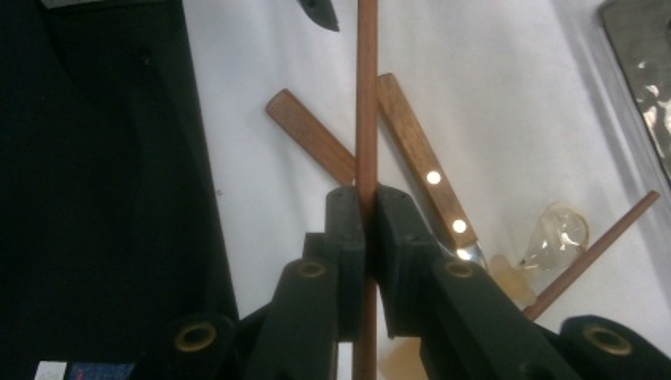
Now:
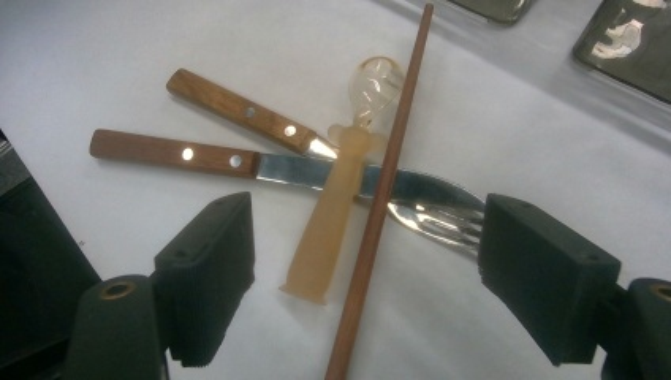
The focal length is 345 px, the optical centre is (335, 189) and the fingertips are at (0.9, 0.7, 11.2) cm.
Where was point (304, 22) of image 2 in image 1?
[525, 99]
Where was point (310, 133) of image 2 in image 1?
[473, 241]
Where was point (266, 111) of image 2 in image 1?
[448, 188]
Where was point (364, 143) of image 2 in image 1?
[517, 291]
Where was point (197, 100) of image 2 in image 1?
[390, 123]
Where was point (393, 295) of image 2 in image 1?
out of view
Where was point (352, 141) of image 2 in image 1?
[508, 282]
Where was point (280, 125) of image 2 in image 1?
[454, 214]
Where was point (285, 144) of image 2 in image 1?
[446, 234]
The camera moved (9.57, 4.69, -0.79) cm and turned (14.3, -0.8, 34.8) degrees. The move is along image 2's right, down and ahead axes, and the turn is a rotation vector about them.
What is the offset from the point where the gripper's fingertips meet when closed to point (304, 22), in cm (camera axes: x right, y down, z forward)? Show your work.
Same point in image 1: (525, 99)
Lens distortion: small
Without the rotation = (525, 99) rotated by (-14.3, 0.8, -34.8) degrees = (462, 95)
Parallax in x = 462 - 304 = 158 px
Pixels from centre = 462 - 335 = 127 px
Depth = (focal length × move right - pixels from centre × move ahead) / parallax = (345 × 9.57 - 127 × (-0.79)) / 158 = (3301.65 - (-100.33)) / 158 = 3401.98 / 158 = 21.5 cm
Right of the camera = (x - centre x) × depth / focal length = (304 - 335) × 21.5 / 345 = -1.9 cm
Down from the camera = (y - centre y) × depth / focal length = (22 - 189) × 21.5 / 345 = -10.4 cm
From the fingertips = (right, down, depth) - fingertips = (-1.9, -10.4, 21.5) - (0.9, 0.7, 11.2) = (-2.8, -11.1, 10.3) cm
Between the fingers? no
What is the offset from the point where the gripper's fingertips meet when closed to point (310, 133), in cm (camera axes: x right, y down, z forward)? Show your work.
Same point in image 1: (473, 241)
Lens distortion: small
Without the rotation = (473, 241) rotated by (-14.3, 0.8, -34.8) degrees = (515, 232)
Parallax in x = 515 - 310 = 205 px
Pixels from centre = 515 - 335 = 180 px
Depth = (focal length × move right - pixels from centre × move ahead) / parallax = (345 × 9.57 - 180 × (-0.79)) / 205 = (3301.65 - (-142.2)) / 205 = 3443.85 / 205 = 16.8 cm
Right of the camera = (x - centre x) × depth / focal length = (310 - 335) × 16.8 / 345 = -1.2 cm
Down from the camera = (y - centre y) × depth / focal length = (133 - 189) × 16.8 / 345 = -2.7 cm
From the fingertips = (right, down, depth) - fingertips = (-1.2, -2.7, 16.8) - (0.9, 0.7, 11.2) = (-2.1, -3.4, 5.6) cm
Between the fingers? no
